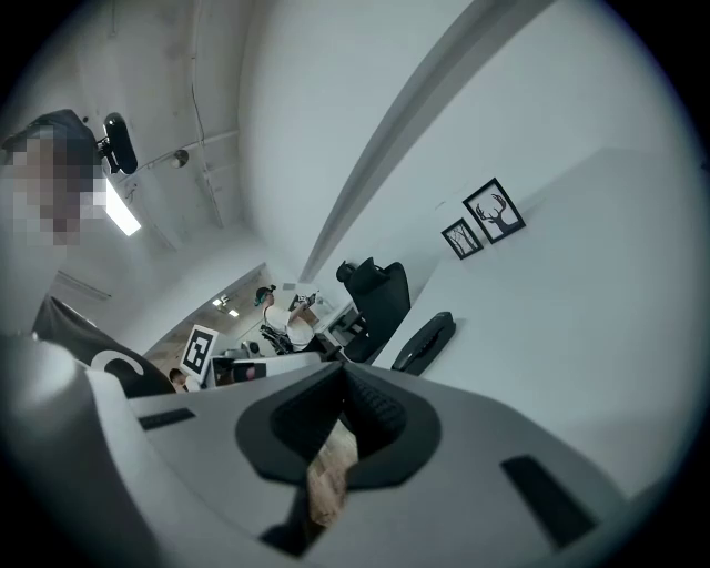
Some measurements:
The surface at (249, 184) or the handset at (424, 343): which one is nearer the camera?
The handset at (424, 343).
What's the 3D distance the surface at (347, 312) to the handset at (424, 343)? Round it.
1.7 m.
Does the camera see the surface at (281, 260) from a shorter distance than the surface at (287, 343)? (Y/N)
N.
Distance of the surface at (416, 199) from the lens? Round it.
0.9 m.
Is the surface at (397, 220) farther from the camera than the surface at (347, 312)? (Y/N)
N.
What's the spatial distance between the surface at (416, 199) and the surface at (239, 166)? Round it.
2.4 m.
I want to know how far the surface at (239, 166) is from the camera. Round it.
1.8 m.
